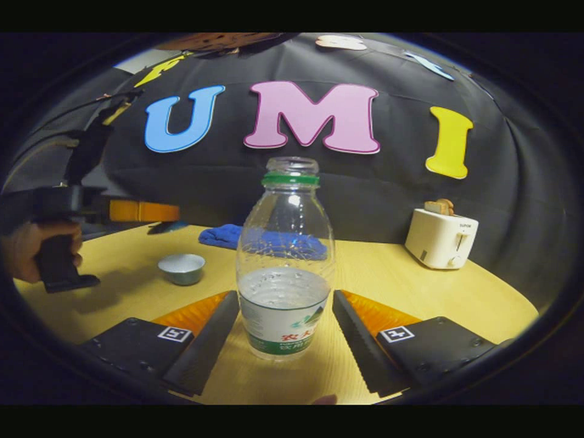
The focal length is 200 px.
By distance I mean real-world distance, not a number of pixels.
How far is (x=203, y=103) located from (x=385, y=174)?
68.2cm

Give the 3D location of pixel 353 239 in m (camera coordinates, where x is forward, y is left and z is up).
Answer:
(0.672, -0.223, -0.085)

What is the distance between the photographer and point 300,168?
0.112 metres

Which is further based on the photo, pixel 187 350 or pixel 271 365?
pixel 271 365

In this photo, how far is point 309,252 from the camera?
11.5 centimetres

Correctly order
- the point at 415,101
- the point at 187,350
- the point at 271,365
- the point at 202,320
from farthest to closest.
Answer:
the point at 415,101
the point at 271,365
the point at 202,320
the point at 187,350

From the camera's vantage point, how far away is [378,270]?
1.464 ft

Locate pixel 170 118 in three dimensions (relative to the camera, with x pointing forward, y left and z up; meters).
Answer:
(0.512, 0.439, 0.419)

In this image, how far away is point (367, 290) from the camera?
35.2 cm

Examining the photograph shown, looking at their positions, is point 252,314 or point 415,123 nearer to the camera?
point 252,314

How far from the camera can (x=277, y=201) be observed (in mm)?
116

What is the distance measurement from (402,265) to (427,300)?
0.188 metres

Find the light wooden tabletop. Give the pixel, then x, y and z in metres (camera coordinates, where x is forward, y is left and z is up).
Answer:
(414, 286), at (0.353, -0.281, -0.171)

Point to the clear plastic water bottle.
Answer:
(286,267)

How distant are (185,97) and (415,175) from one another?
0.890 metres

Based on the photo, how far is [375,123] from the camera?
1.657ft

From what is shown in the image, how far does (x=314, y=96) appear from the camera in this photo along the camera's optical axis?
49.0 cm

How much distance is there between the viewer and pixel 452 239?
0.389 m

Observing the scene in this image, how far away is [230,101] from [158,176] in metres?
0.393
